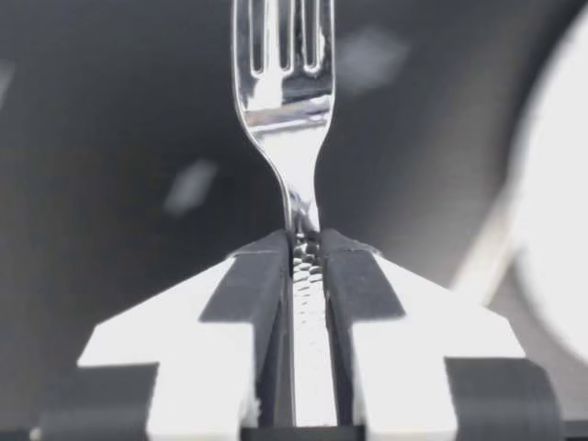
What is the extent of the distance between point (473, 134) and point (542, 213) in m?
0.06

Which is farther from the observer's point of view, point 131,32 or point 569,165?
point 569,165

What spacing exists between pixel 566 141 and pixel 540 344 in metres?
0.11

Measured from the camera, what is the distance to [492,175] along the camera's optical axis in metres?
0.30

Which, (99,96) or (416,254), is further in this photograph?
(416,254)

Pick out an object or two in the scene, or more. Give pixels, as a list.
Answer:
- tines [280,55]

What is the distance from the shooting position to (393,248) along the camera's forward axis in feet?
0.99

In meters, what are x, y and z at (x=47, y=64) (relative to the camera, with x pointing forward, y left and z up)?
(0.246, 0.112, 0.064)

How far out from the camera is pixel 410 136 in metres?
0.29

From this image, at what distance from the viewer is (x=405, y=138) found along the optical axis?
0.29 metres

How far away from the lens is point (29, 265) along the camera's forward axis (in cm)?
26.8

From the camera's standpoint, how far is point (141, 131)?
262 millimetres

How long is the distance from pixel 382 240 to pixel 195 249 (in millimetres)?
94

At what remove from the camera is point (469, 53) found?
0.28 metres

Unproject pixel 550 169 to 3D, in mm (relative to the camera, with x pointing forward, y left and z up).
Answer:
(301, -123, 25)

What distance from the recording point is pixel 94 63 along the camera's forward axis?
0.820 feet

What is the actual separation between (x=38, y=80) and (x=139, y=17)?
1.98 inches
